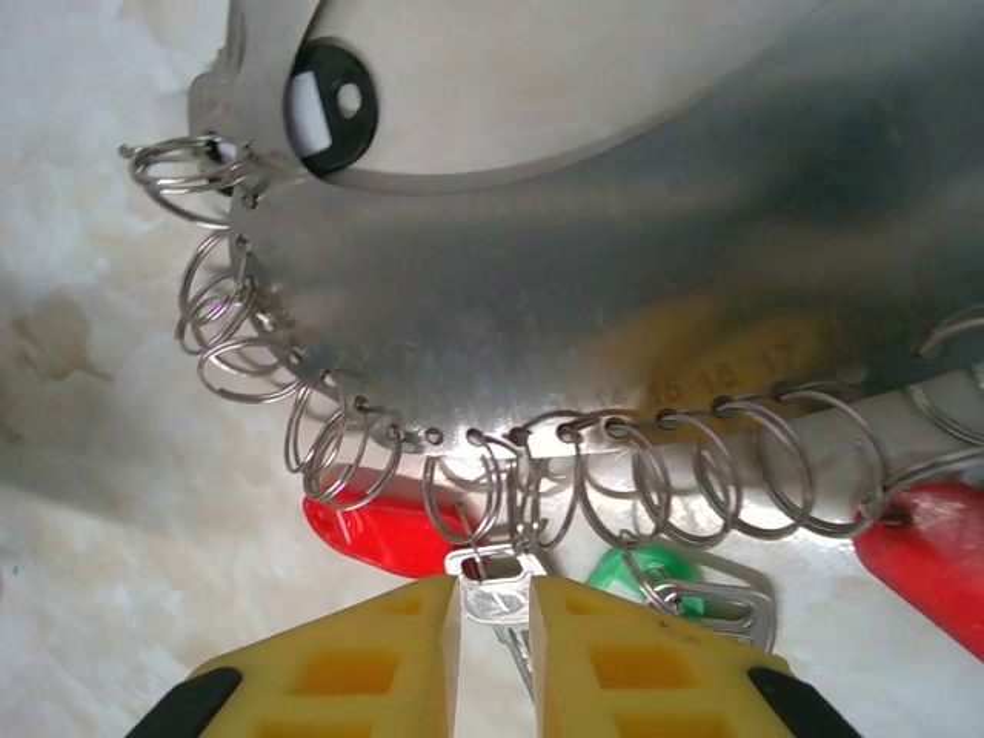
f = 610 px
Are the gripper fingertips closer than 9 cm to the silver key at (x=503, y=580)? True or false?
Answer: true
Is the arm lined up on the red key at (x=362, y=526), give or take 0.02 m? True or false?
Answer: false
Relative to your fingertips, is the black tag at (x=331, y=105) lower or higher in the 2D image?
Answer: higher
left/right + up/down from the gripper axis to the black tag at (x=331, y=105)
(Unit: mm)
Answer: left: 31 mm, up: 69 mm
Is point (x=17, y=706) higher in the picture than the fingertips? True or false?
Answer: false
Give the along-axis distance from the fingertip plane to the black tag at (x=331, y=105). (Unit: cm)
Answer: 6 cm
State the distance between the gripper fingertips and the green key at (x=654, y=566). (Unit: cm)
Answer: 4 cm
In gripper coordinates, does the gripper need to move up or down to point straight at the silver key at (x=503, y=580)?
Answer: down
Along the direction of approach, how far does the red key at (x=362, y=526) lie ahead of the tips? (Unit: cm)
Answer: 5 cm
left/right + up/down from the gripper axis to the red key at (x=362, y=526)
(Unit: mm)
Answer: left: 31 mm, down: 23 mm
